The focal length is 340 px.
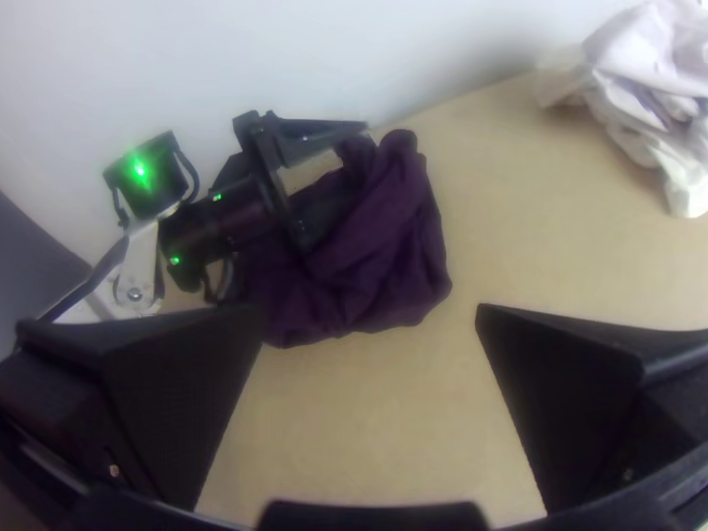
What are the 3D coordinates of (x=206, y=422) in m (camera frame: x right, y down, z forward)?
(-0.038, 0.041, 0.074)

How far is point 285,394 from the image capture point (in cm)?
35.8

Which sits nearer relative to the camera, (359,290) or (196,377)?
(196,377)

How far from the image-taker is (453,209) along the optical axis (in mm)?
353

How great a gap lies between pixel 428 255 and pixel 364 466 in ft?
0.67

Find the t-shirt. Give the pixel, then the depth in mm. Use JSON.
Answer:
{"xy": [394, 256], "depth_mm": 317}

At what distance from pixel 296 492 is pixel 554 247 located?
1.133 ft

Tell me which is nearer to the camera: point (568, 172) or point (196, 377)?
point (196, 377)

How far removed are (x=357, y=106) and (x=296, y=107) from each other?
12.3 cm

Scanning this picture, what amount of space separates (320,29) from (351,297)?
45.5cm

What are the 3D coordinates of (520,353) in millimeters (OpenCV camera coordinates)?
(42, 24, 78)

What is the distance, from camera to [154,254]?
0.28 metres

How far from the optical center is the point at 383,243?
323 millimetres

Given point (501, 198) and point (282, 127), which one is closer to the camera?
point (282, 127)

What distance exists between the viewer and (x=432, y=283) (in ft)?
0.98

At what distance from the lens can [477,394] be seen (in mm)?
248

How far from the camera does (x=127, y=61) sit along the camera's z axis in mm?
497

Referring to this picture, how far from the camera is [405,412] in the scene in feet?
0.90
